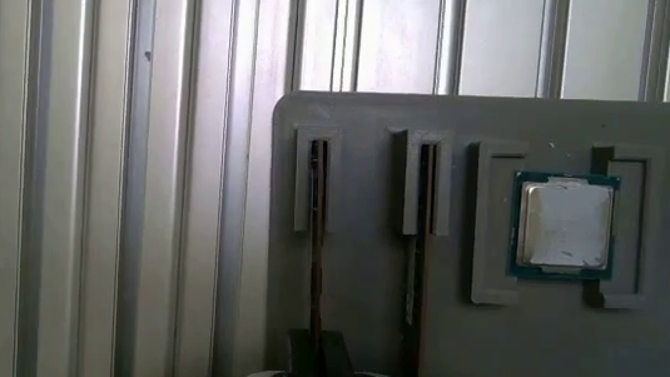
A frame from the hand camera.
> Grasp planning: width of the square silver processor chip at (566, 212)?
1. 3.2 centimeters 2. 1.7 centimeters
1.
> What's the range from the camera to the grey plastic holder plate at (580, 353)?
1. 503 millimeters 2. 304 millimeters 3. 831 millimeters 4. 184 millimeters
4.
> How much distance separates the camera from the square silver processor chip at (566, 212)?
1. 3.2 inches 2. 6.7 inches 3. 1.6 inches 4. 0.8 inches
2.
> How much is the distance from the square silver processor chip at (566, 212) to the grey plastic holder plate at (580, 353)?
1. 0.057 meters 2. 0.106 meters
1.
